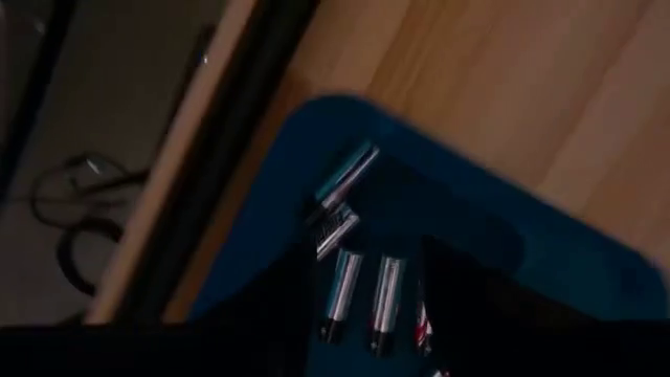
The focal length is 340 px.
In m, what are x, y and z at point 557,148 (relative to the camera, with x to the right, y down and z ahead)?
(0.099, -0.020, 0.151)

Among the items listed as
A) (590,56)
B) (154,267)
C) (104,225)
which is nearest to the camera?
(590,56)

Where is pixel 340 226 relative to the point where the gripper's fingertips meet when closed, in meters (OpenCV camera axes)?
(-0.008, -0.002, 0.054)

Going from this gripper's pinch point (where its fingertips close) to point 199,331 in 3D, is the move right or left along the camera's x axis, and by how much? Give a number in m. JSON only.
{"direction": "left", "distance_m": 0.024}

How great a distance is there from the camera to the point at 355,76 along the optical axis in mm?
161

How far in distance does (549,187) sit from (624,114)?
0.142ft

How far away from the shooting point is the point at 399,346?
6.75 inches

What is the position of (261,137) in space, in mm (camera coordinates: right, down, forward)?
(-38, -27, 170)

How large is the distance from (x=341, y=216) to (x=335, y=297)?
40mm

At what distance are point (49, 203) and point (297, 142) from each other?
1265 mm

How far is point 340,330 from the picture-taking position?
167 mm

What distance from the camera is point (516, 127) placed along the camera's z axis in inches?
6.01

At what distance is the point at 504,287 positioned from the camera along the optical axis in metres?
0.07

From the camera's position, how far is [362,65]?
0.16m

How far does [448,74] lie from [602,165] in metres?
0.08

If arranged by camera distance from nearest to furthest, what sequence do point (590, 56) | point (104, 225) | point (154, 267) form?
point (590, 56)
point (154, 267)
point (104, 225)

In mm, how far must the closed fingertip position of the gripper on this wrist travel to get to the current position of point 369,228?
58

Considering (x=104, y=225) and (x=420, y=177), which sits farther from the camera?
(x=104, y=225)

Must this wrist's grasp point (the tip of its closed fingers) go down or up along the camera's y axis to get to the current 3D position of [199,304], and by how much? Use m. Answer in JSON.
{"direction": "down", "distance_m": 0.042}

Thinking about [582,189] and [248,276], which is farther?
[248,276]

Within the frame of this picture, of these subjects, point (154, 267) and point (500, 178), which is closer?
point (500, 178)

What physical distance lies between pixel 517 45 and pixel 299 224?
13.0 centimetres

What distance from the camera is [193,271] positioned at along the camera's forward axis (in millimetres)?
183

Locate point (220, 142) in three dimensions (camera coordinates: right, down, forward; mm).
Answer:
(-56, -23, 163)

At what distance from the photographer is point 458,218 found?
161mm

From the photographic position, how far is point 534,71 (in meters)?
0.15
